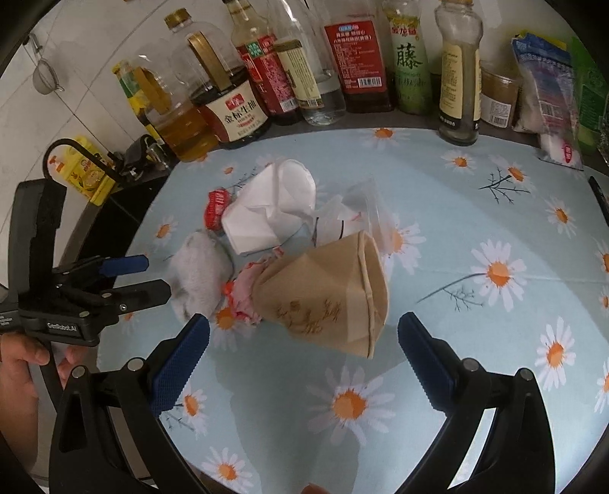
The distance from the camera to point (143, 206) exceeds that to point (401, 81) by 335 mm.
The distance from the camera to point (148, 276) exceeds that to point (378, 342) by 119 mm.
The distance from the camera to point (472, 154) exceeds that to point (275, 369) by 29 mm.
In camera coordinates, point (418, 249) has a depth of 177 mm.
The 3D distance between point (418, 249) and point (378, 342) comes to 83 mm.
